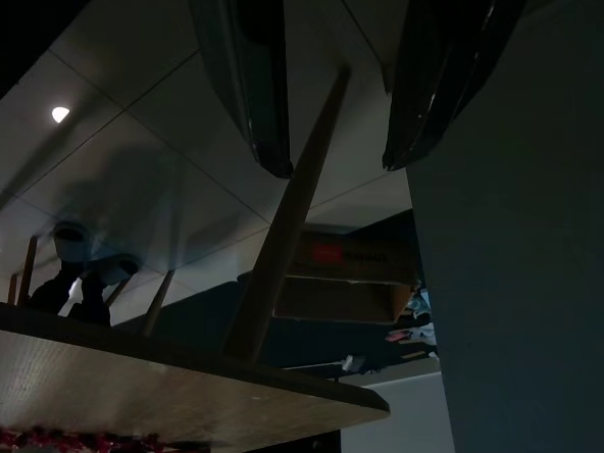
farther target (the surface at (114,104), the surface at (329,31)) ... surface at (114,104)
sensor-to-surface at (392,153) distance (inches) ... 4.2
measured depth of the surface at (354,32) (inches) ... 34.0
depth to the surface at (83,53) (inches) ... 35.2
